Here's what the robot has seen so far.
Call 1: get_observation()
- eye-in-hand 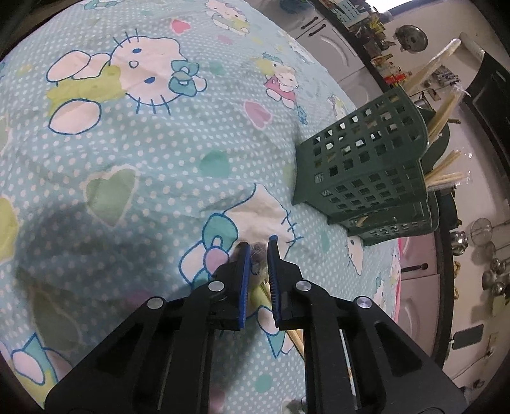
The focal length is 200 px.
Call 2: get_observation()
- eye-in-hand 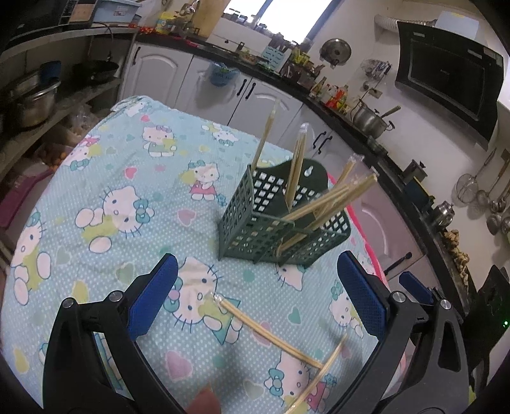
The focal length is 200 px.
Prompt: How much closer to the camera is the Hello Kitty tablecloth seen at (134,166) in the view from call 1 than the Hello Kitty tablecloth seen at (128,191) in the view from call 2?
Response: 18 centimetres.

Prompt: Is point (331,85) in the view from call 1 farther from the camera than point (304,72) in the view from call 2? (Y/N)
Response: N.

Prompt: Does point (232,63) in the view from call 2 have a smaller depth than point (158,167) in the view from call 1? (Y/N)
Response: N.

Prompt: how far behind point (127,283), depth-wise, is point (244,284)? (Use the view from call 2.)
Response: 8 centimetres.

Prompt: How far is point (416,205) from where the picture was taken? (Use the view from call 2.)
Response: 58 centimetres.

